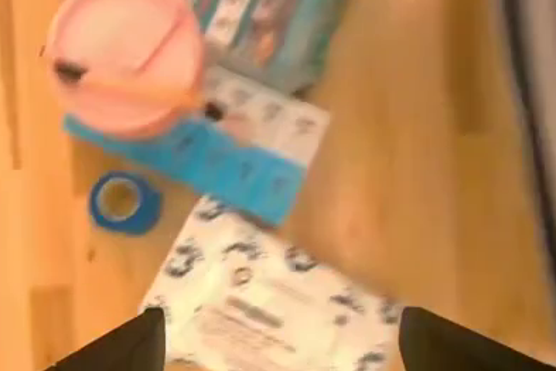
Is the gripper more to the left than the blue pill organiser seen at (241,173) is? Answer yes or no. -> No.
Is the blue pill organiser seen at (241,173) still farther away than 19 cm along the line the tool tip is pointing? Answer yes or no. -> Yes.
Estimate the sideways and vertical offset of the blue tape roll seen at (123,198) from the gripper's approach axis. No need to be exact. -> Left by 10 cm, down by 3 cm.
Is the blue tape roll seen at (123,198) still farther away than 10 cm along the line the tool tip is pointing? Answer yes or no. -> Yes.
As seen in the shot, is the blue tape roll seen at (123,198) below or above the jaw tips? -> Above.
